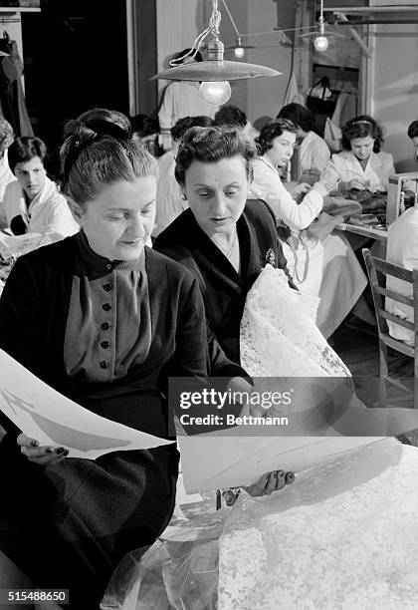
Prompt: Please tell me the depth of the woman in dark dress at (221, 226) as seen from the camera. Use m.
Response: 2.73 m

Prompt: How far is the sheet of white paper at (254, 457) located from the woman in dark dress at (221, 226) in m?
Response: 0.74 m

